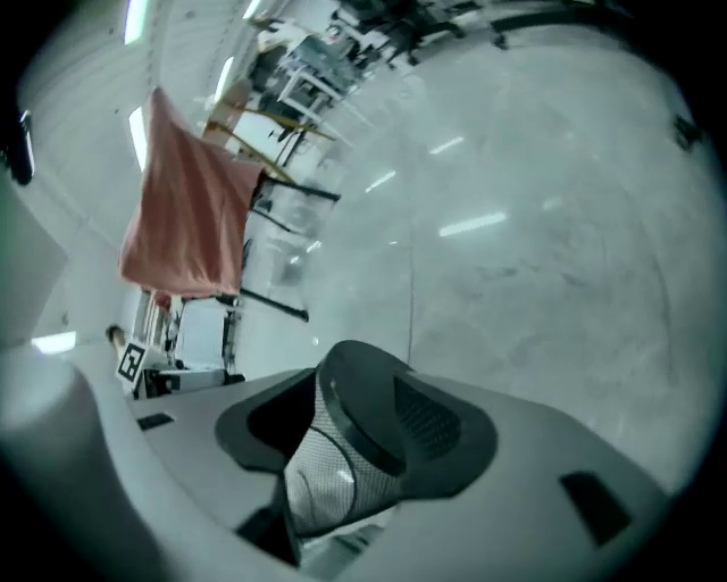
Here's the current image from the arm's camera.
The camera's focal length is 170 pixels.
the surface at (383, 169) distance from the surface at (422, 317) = 47 centimeters
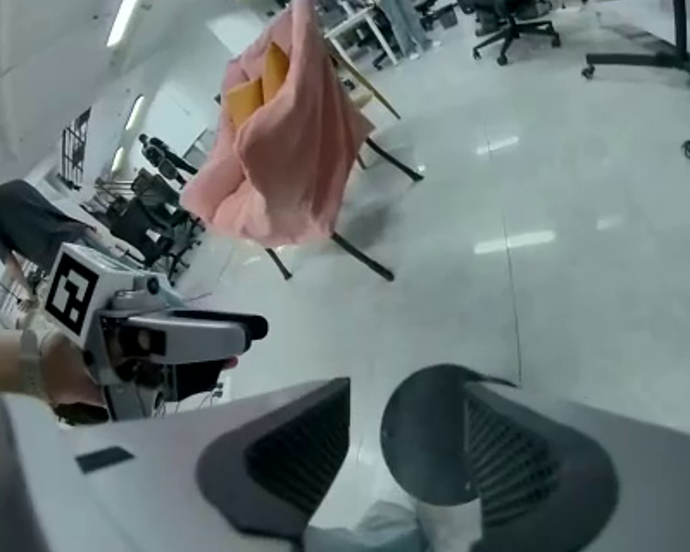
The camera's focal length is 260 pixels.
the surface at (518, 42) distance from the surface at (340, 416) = 242 centimeters
